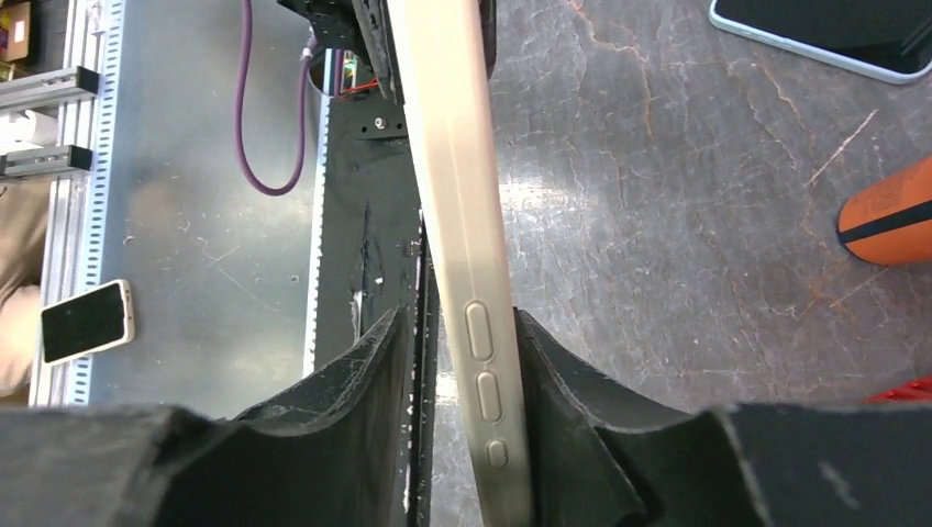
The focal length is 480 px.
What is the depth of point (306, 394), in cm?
8.4
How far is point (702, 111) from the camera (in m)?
0.38
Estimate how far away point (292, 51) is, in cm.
53.1
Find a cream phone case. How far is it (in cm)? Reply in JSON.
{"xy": [435, 26], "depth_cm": 6.3}
